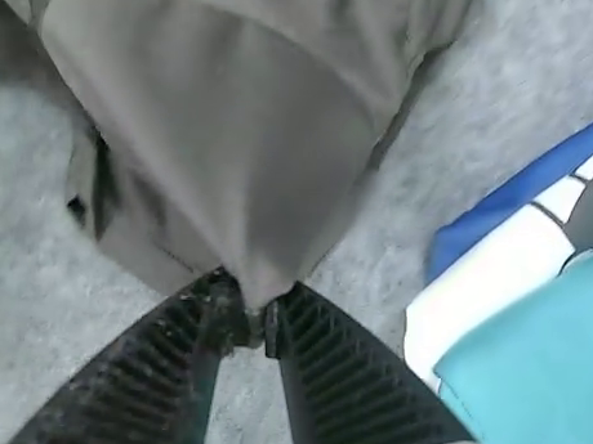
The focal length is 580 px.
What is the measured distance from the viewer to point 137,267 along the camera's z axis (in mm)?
259

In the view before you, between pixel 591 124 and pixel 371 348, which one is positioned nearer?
pixel 371 348

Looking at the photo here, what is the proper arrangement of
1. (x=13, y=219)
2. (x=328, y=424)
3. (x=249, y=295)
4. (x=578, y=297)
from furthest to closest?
(x=13, y=219)
(x=578, y=297)
(x=249, y=295)
(x=328, y=424)

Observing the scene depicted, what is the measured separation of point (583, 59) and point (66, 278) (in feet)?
0.83

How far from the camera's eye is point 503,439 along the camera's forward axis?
220mm

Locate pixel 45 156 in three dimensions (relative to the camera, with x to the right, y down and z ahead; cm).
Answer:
(-10.6, -2.8, 24.6)

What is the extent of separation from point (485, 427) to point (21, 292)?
0.20m

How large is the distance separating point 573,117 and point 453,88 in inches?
2.36

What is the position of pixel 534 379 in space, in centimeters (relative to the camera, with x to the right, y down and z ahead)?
(8.9, 5.9, 22.3)

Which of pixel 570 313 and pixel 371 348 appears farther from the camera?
pixel 570 313

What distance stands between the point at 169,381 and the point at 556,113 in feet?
0.78

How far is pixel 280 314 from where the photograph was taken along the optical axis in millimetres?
123

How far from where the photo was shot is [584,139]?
0.26m

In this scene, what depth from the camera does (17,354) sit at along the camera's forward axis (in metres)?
0.26

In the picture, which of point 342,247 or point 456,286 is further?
point 342,247

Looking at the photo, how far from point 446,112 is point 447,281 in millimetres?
77

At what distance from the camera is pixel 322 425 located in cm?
9.2

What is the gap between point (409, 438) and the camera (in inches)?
3.42

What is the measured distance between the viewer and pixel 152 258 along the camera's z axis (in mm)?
257

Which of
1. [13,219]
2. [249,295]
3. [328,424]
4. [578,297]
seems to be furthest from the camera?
[13,219]

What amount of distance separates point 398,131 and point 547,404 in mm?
126

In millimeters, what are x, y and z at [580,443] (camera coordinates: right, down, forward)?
(106, 83, 223)

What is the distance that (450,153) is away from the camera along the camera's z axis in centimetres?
26.9
